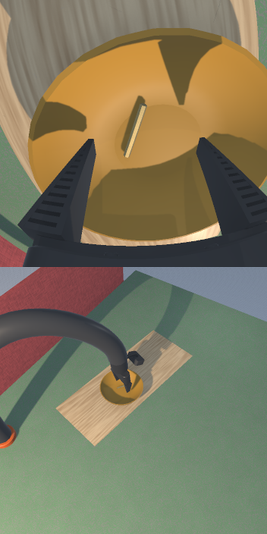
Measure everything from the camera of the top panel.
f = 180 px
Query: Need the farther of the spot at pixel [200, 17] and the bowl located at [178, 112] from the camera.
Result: the bowl located at [178, 112]
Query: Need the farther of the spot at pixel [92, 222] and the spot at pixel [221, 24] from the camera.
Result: the spot at pixel [92, 222]
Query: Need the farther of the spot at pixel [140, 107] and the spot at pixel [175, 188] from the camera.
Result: the spot at pixel [175, 188]
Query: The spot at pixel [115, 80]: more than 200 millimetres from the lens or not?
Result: no
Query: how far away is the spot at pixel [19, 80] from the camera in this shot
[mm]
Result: approx. 112 millimetres
